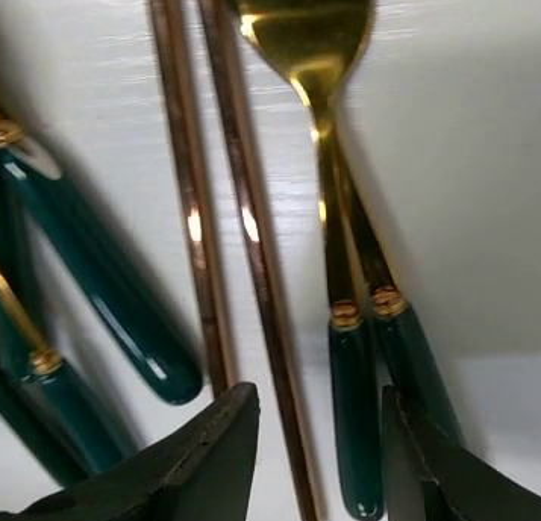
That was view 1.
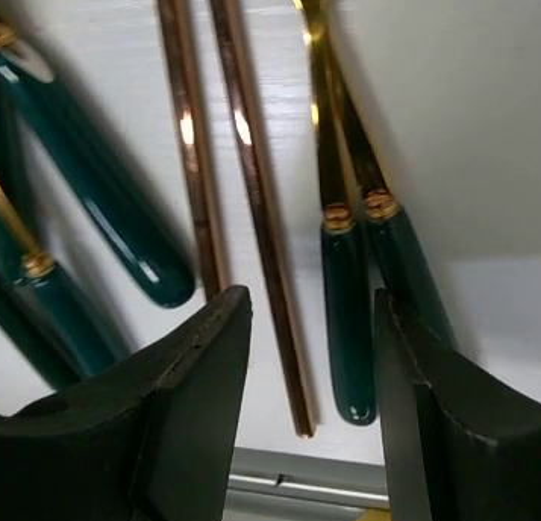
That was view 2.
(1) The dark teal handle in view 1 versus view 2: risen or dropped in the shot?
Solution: Dropped
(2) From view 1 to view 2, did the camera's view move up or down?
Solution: Down
